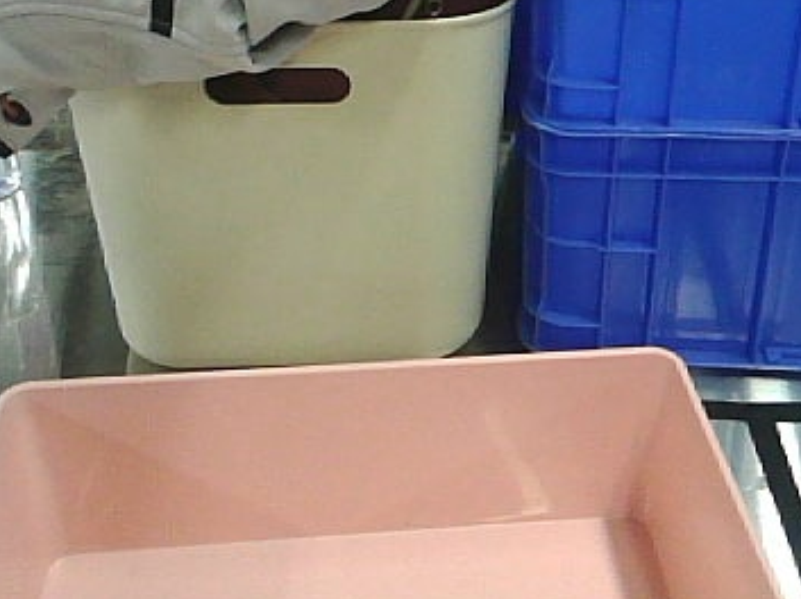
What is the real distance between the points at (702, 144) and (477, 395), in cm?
19.2
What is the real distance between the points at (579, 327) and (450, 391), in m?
0.162
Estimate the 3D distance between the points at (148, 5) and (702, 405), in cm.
30.5
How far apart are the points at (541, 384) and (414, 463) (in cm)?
7.5
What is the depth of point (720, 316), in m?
0.675
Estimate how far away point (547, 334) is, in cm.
68.9
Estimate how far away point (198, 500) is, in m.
0.553
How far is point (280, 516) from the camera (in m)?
0.560
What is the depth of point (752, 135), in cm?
61.1
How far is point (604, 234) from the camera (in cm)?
65.1
